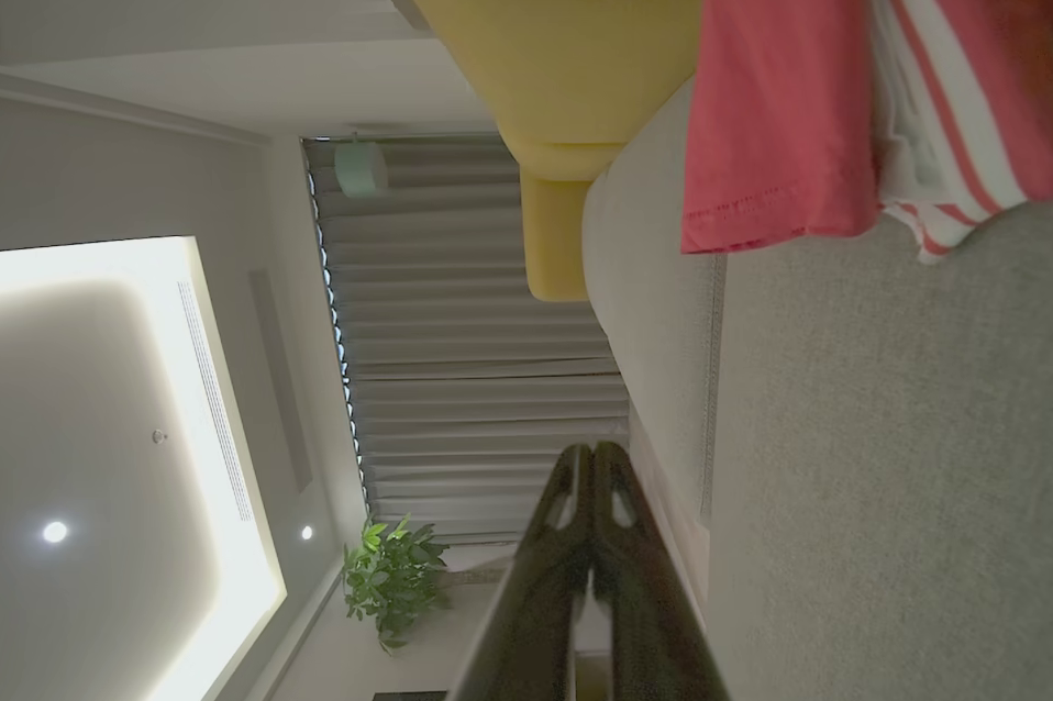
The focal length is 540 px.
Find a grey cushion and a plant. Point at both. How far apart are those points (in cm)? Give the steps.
Grey cushion: pixel (653, 287), depth ≈ 72.4 cm
Plant: pixel (394, 567), depth ≈ 336.9 cm
Difference across the image ≈ 170.9 cm
Depth difference = 336.9 - 72.4 = 264.5 cm
Straight-line distance = √(difference across the image² + depth difference²) = √(170.9² + 264.5²) = 314.9 cm
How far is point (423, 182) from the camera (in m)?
3.397
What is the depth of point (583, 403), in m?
3.923
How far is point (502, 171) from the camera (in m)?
3.388
